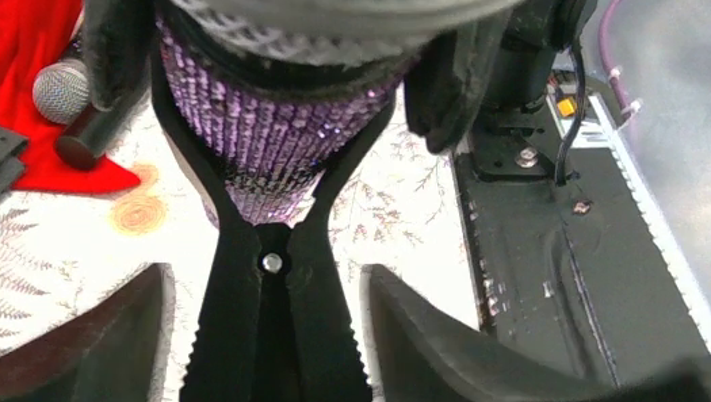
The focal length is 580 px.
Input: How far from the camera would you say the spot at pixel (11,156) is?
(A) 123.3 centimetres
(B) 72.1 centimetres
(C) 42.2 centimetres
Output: C
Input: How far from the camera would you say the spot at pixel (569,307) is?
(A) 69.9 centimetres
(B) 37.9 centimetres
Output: B
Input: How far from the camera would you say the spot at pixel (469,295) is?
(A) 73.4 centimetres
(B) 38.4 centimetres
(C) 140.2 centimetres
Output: B
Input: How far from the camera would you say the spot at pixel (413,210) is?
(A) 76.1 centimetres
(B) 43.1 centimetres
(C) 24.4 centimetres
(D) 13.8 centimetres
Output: B
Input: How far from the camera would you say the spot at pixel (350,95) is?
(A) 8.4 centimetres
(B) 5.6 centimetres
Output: A
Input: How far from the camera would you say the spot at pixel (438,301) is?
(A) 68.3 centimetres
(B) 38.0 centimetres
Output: B
